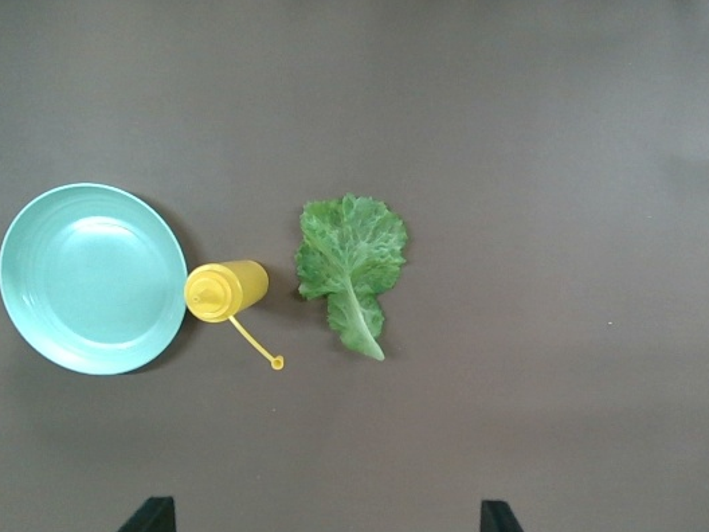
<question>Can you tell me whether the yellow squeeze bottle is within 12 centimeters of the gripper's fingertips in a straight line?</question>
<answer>No</answer>
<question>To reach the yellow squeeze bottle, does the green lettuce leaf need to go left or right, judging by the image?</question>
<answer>Left</answer>
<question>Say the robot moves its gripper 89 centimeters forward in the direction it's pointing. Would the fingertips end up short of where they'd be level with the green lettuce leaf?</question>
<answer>No</answer>
